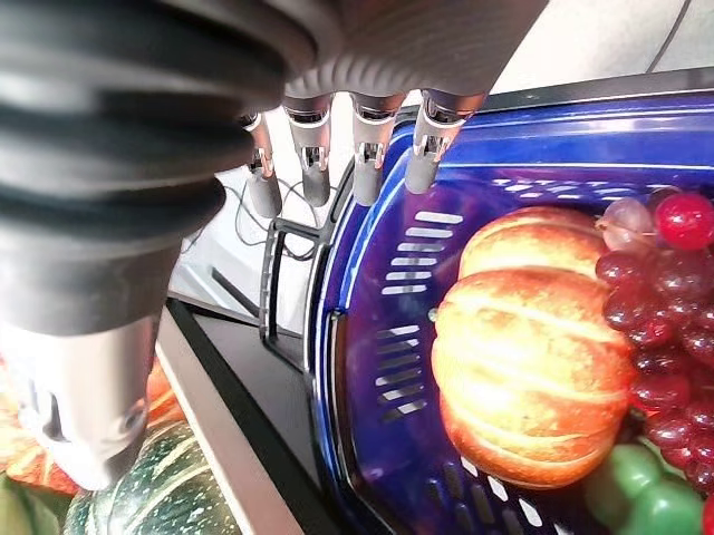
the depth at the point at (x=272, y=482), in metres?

about 0.265 metres

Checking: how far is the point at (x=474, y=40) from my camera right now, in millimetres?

about 72 millimetres

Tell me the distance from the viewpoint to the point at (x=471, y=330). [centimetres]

about 23.9 centimetres

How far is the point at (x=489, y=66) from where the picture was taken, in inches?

about 3.2 inches

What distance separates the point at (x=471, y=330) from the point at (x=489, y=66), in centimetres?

about 18.6 centimetres

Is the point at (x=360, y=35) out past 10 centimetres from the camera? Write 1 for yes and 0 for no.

0

